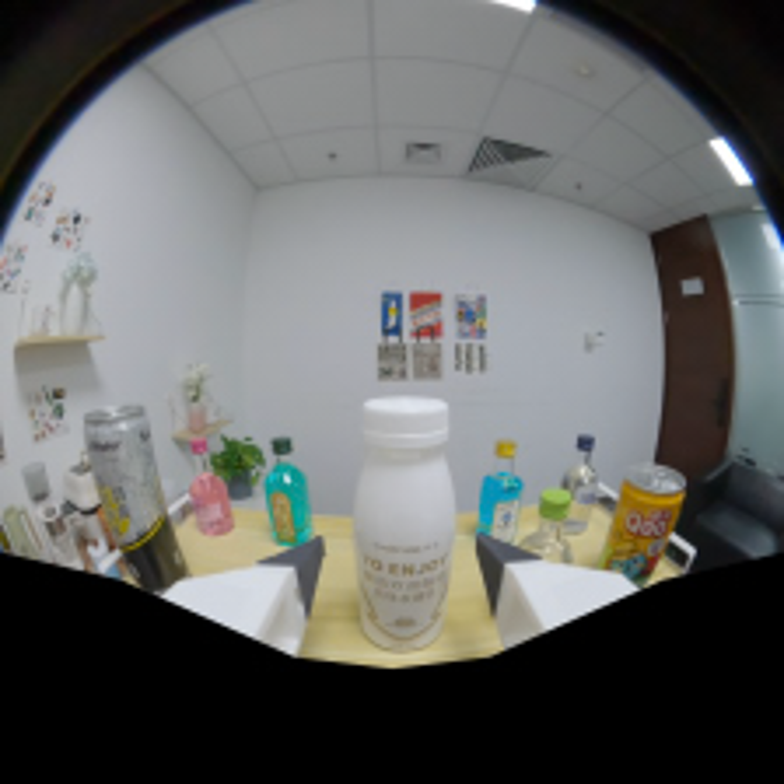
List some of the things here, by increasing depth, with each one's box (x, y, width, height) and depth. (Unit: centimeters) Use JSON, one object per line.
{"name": "white plastic bottle", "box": [354, 396, 101, 255], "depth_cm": 12.3}
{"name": "clear bottle green cap", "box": [539, 486, 31, 36], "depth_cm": 13.6}
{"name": "blue bottle with yellow cap", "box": [476, 441, 49, 101], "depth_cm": 23.6}
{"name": "green glass bottle", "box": [266, 438, 46, 108], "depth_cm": 24.0}
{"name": "pink bottle", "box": [189, 438, 45, 98], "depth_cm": 24.2}
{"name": "white vase", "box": [189, 402, 17, 32], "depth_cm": 122.3}
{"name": "green potted plant", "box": [210, 434, 56, 66], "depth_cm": 127.2}

